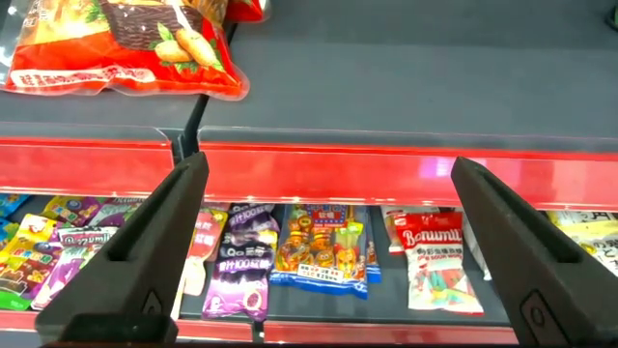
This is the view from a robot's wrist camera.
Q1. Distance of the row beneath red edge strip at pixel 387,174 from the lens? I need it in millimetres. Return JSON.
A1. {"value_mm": 203}

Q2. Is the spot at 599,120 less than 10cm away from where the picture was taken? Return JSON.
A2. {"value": false}

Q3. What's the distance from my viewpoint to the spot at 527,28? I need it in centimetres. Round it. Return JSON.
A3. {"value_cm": 30}

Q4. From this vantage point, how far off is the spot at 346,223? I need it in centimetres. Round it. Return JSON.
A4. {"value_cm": 56}

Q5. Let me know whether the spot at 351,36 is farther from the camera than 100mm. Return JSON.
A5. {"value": true}

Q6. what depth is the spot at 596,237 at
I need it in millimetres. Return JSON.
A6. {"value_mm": 580}

